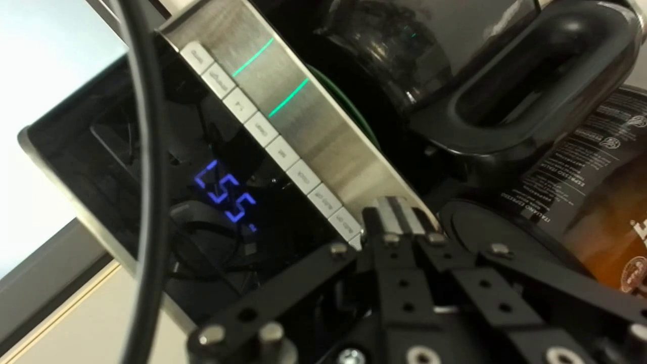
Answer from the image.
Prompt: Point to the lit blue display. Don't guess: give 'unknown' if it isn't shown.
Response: <225, 193>

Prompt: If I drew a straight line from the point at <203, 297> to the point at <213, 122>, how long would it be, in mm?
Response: Approximately 87 millimeters

